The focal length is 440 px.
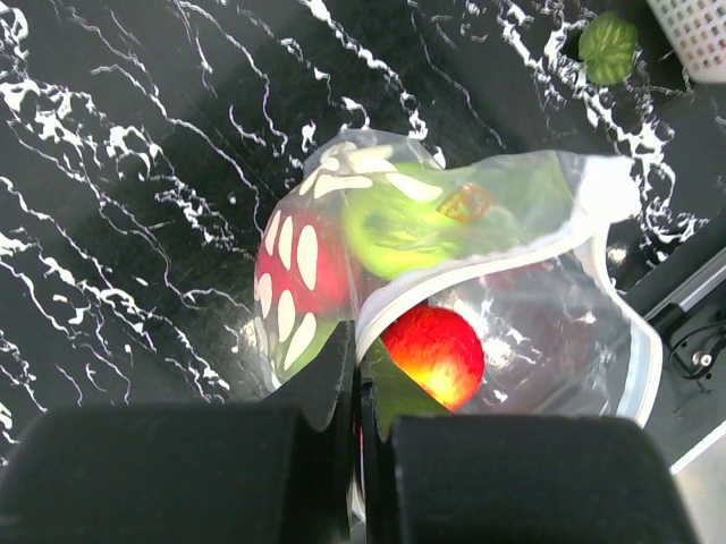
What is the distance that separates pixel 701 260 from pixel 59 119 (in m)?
0.56

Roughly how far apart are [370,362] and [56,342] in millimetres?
372

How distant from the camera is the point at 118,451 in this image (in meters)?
0.03

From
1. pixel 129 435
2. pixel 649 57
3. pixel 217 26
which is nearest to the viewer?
pixel 129 435

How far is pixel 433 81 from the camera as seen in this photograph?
0.36m

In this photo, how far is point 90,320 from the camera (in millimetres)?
368

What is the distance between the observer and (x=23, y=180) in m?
0.35

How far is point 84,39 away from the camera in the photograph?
0.34 meters

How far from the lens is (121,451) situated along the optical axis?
0.03 metres

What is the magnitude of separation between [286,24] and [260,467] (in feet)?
1.27

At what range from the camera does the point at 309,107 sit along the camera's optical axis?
0.36 meters

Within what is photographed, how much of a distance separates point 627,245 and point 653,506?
41.8 cm

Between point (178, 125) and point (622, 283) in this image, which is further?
point (622, 283)

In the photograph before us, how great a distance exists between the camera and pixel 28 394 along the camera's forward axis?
0.37m

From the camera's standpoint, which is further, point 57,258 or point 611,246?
point 611,246

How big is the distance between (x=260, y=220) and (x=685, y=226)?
1.222ft

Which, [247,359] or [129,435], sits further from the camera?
[247,359]

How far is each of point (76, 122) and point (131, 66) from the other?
0.206ft

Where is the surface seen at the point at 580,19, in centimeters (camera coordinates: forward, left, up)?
(36.1, -17.8, 21.2)

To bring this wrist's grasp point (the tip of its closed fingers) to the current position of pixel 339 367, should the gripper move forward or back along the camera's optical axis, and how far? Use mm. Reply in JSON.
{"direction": "back", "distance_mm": 48}

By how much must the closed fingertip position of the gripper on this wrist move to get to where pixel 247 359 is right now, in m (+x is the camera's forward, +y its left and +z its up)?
(0.231, 0.099, -0.053)

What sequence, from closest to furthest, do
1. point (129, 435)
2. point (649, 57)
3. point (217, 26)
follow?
1. point (129, 435)
2. point (217, 26)
3. point (649, 57)

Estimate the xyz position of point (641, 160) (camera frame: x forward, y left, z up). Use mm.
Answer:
(379, -240, 100)

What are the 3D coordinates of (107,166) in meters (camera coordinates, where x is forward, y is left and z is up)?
(0.354, 0.208, 0.089)

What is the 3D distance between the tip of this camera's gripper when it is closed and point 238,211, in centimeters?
24.9

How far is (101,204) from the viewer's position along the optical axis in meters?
0.36

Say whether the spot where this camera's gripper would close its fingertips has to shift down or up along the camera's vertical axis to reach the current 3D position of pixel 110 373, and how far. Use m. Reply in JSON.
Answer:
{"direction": "down", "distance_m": 0.064}
